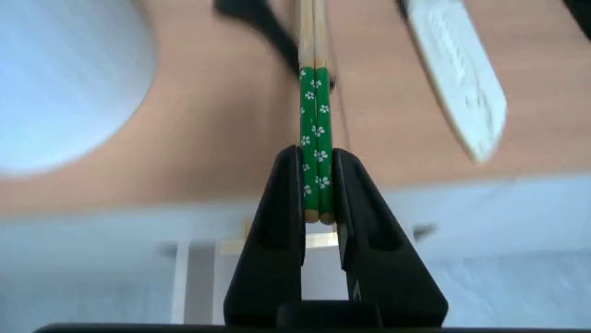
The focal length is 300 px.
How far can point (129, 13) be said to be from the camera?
8.29 inches

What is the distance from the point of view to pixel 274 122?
0.709ft

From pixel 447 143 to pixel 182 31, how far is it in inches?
9.10

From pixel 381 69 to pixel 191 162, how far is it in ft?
0.513

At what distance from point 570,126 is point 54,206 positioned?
35.5 centimetres

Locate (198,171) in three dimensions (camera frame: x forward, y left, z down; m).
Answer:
(0.204, 0.065, 0.005)

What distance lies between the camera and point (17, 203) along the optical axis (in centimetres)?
20.4

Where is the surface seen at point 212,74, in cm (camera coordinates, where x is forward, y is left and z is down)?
(23.8, 6.4, -7.1)

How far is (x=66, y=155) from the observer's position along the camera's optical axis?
0.205 meters

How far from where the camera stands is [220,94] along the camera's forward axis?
0.751 ft

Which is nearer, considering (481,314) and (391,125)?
(391,125)

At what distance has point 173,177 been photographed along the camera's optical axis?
0.666 feet

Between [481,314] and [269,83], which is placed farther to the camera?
[481,314]

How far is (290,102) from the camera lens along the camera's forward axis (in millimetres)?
223

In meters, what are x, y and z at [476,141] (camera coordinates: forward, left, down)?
(0.199, -0.120, -0.015)

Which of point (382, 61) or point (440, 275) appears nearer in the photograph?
point (382, 61)

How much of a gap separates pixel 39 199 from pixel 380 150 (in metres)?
0.233

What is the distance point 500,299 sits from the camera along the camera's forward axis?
83.1 cm

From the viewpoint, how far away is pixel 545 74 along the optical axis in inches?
8.83

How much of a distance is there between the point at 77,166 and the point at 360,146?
0.644 feet

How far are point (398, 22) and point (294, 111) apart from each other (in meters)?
0.122
